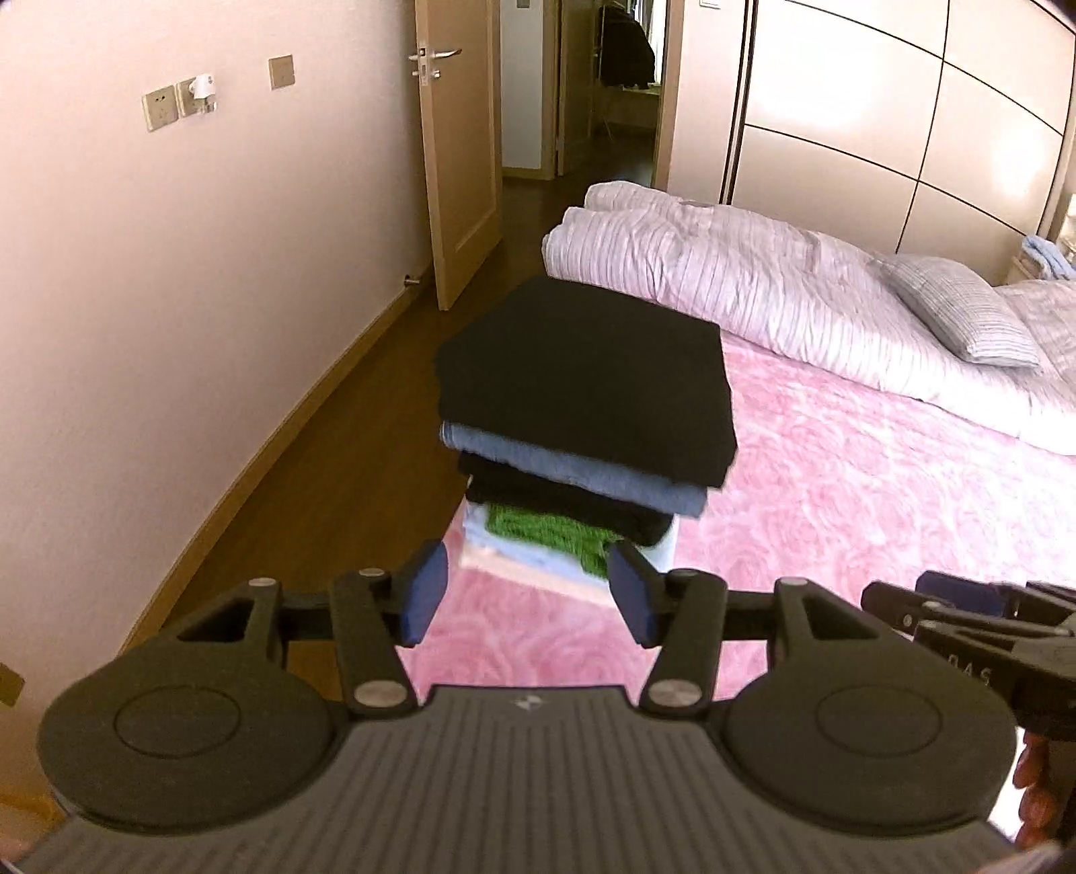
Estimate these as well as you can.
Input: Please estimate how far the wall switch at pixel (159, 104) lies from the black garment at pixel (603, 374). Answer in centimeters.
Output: About 106.0 centimeters, straight-line.
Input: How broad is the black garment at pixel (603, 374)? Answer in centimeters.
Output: 26.7 centimeters
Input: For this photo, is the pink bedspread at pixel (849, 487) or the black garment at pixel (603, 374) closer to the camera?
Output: The closer one is the black garment.
